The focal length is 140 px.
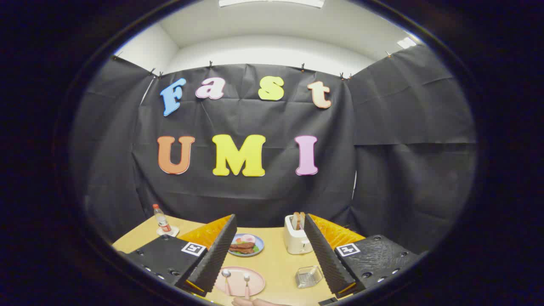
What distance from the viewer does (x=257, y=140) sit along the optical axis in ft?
2.744

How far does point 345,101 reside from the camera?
3.003 feet

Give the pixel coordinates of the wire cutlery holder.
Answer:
(309,276)

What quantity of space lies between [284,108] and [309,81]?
37.8cm

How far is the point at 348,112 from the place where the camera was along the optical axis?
0.906 m

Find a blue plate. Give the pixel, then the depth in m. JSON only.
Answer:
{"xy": [260, 244], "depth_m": 0.546}

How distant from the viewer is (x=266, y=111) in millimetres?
845

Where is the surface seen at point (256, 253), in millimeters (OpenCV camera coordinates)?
(-88, 524, 473)

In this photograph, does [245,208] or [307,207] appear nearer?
[245,208]

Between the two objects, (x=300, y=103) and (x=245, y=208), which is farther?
(x=300, y=103)

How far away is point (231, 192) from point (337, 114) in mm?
969

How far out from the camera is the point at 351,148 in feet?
2.930

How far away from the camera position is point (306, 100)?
35.23 inches

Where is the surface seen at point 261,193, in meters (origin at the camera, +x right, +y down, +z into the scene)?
(-0.092, 0.269, 0.835)

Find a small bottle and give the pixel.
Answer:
[161, 220]

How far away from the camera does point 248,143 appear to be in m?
0.827

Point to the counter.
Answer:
(276, 259)

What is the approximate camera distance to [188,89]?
745mm

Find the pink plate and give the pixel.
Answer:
[256,284]

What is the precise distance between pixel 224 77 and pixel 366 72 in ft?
3.595

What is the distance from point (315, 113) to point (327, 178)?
0.533m

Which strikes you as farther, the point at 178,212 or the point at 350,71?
the point at 350,71

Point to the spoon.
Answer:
[226, 275]
